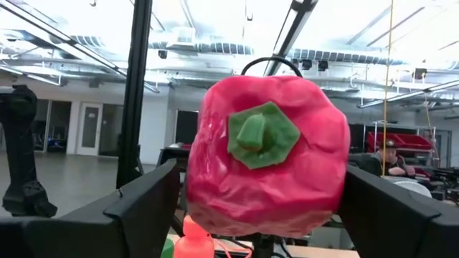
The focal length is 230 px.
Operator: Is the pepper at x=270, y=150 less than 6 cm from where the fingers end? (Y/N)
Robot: Y
